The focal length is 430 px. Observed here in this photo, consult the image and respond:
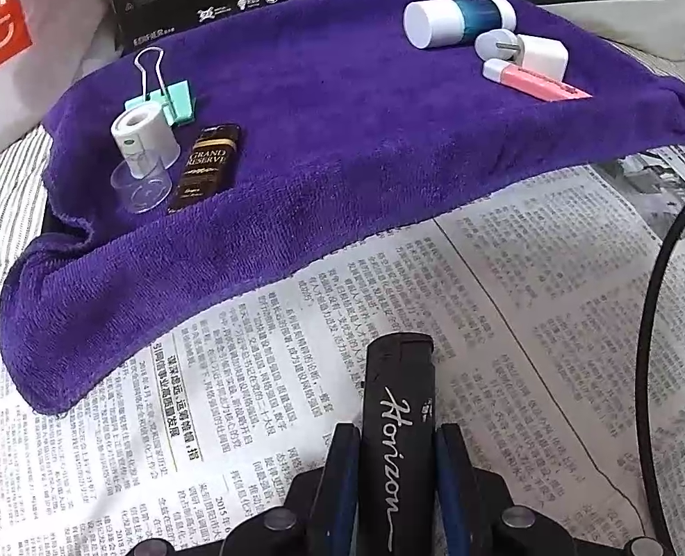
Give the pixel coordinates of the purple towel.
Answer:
(347,139)

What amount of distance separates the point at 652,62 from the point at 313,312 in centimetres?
39.2

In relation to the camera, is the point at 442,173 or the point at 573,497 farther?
the point at 442,173

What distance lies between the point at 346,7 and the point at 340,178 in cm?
21.5

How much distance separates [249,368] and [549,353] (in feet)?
0.34

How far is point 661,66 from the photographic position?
281 mm

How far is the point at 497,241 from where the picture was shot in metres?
0.16

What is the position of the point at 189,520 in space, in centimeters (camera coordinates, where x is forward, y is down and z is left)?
(10.9, 7.2, 4.9)

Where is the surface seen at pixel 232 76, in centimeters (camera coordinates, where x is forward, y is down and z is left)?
(25.9, -13.6, 7.7)

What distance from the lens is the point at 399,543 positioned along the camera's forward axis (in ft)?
0.31

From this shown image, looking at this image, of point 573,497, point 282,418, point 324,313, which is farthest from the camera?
point 324,313

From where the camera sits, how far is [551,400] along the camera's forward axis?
0.396 feet

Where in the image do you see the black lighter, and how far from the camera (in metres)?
[394,459], 0.107 metres

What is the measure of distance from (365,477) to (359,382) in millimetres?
34

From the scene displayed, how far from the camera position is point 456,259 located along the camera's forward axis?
0.16m

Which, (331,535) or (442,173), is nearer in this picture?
(331,535)

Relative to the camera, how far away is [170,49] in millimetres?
250

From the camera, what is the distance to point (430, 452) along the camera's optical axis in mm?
107

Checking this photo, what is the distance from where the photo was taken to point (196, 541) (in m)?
0.10
